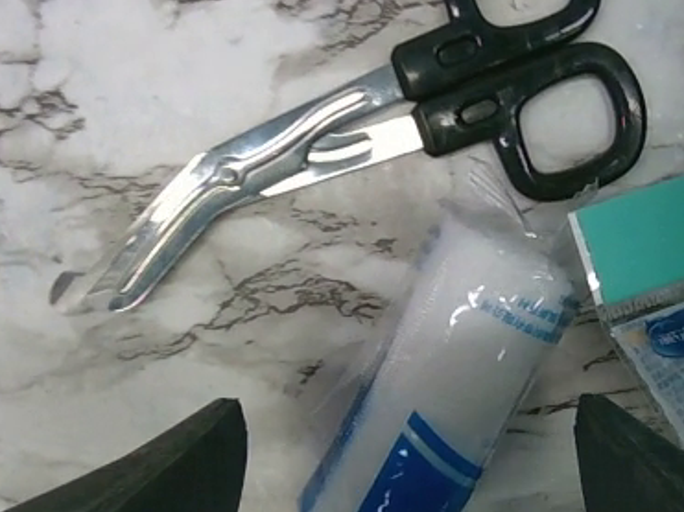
**For my depth test, please say which of the spot at (301, 396) and the spot at (157, 485) is the farther object.**
spot at (301, 396)

**Estimate the distance that separates the spot at (106, 461) and the spot at (354, 267). [millimeters] Just the number.**
83

**How far from the camera would you say the spot at (190, 498) is in millimeters? Just the number.**
118

**Depth of the spot at (106, 461) from the viewer in millimeters? Just the number.**
191

**Camera-to-spot at (354, 267) range in millimeters? Just the number.**
172

